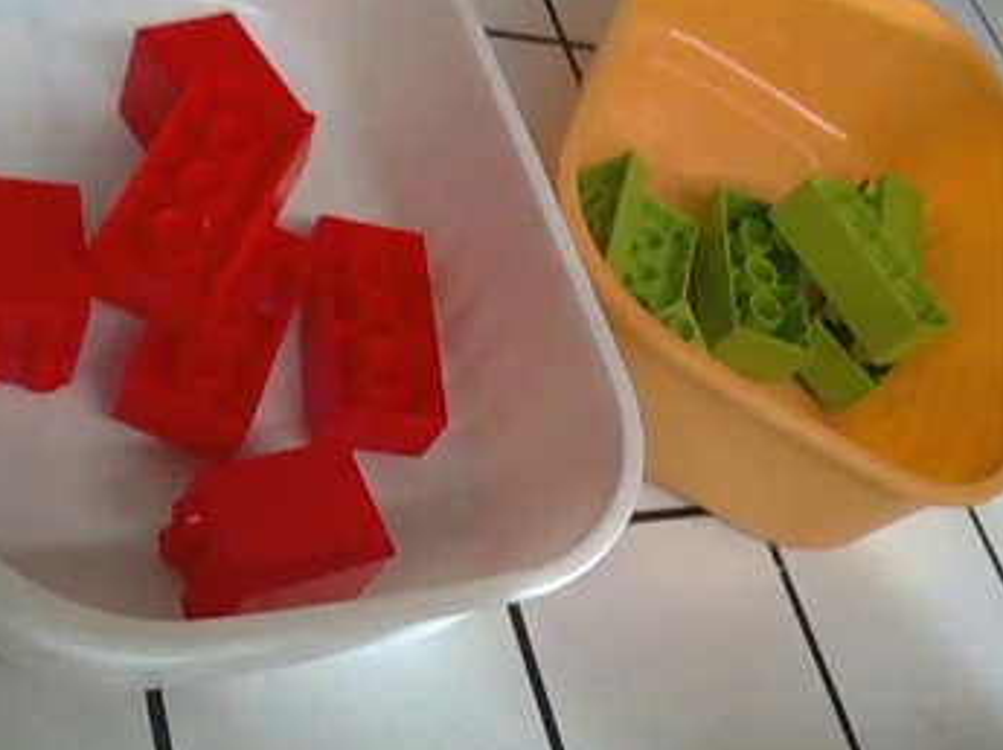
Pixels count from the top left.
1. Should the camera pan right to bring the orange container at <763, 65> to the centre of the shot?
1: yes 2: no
1
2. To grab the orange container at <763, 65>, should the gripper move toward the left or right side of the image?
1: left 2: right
2
